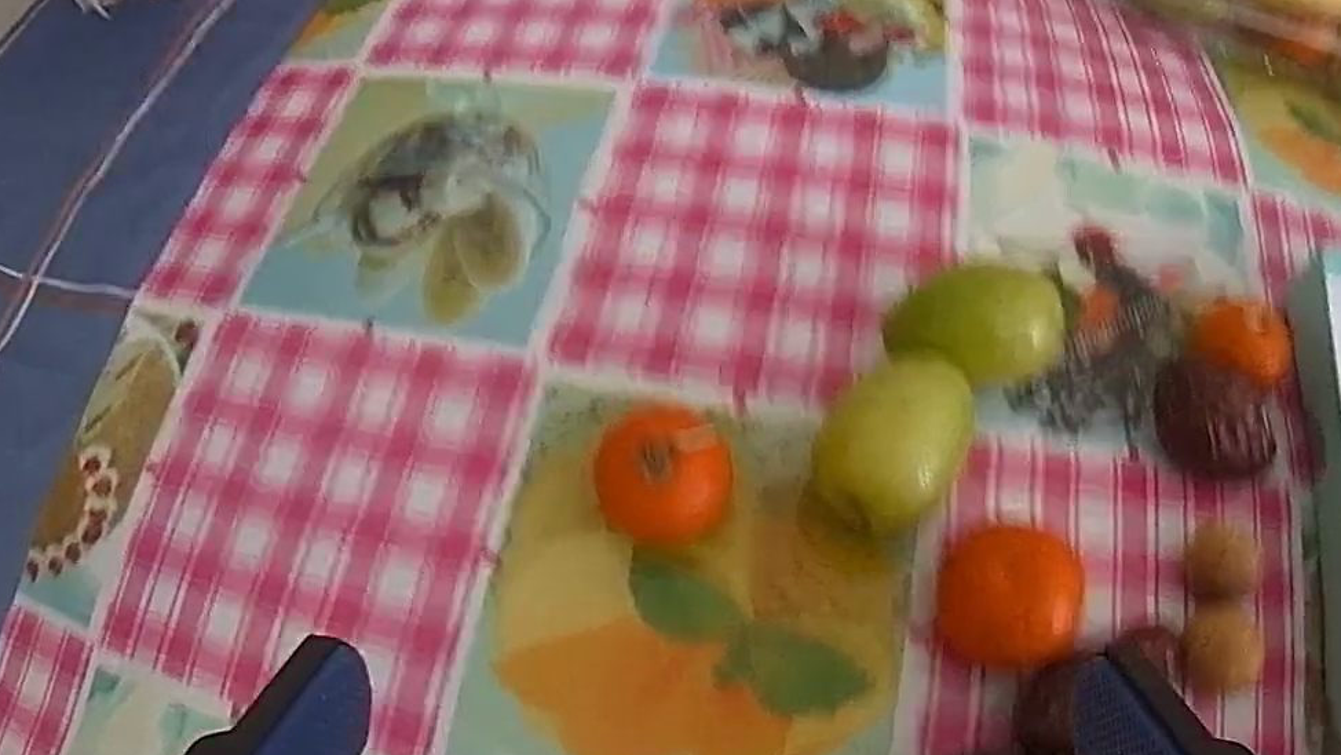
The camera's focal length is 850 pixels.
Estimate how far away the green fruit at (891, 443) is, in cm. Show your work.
Actual size ~ 4.8 cm
Endpoints: (852, 524), (935, 356)
Apparent size = sqrt((935 - 852)**2 + (524 - 356)**2) = 187 px
Distance from the camera = focal length * actual size / apparent size = 850 * 4.8 / 187 = 21.8 cm
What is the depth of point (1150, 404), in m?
0.241
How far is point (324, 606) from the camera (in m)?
0.212
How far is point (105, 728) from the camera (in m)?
0.190
